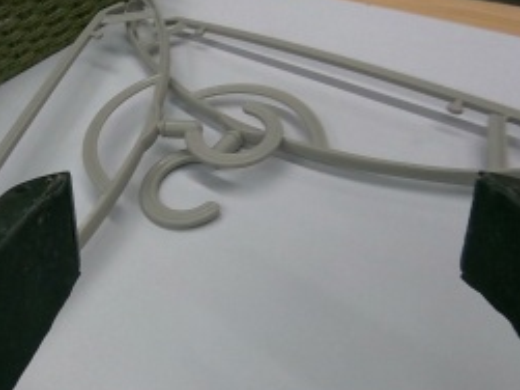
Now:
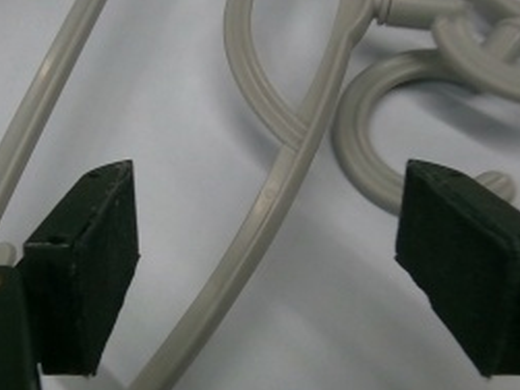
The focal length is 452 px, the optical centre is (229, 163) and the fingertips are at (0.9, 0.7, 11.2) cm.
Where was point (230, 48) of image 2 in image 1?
[85, 155]
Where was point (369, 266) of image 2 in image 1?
[149, 255]
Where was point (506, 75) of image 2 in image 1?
[215, 156]
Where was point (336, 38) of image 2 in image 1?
[136, 144]
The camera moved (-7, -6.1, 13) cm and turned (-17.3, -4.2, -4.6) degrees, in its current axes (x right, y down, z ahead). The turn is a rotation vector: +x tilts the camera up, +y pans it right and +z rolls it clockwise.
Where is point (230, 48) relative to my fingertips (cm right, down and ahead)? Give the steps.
In image 1: (85, 155)
Lens distortion: small
Without the rotation = (85, 155) rotated by (17.3, 4.2, 4.6) degrees = (121, 4)
Disparity in x = 121 - 230 = -109 px
Pixels from centre = 121 - 229 = -108 px
Depth = (focal length * move right - pixels from centre * move ahead) / disparity = (452 * (-7) - (-108) * 13) / (-109) = (-3164 - (-1404)) / (-109) = -1760 / (-109) = 16.1 cm
Right of the camera = (x - centre x) * depth / focal length = (230 - 229) * 16.1 / 452 = 0.0 cm
Down from the camera = (y - centre y) * depth / focal length = (48 - 163) * 16.1 / 452 = -4.1 cm
Offset = (right, down, depth) - fingertips = (0.0, -4.1, 16.1) - (0.9, 0.7, 11.2) = (-0.9, -4.8, 4.9) cm
If I closed now, would that point be between the fingertips? no
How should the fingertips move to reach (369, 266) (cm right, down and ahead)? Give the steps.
In image 1: (149, 255)
Lens distortion: small
Without the rotation = (149, 255) rotated by (17.3, 4.2, 4.6) degrees = (182, 112)
Disparity in x = 182 - 369 = -187 px
Pixels from centre = 182 - 229 = -47 px
Depth = (focal length * move right - pixels from centre * move ahead) / disparity = (452 * (-7) - (-47) * 13) / (-187) = (-3164 - (-611)) / (-187) = -2553 / (-187) = 13.7 cm
Right of the camera = (x - centre x) * depth / focal length = (369 - 229) * 13.7 / 452 = 4.2 cm
Down from the camera = (y - centre y) * depth / focal length = (266 - 163) * 13.7 / 452 = 3.1 cm
Offset = (right, down, depth) - fingertips = (4.2, 3.1, 13.7) - (0.9, 0.7, 11.2) = (3.3, 2.4, 2.5) cm
If I closed now, would that point be between the fingertips? no
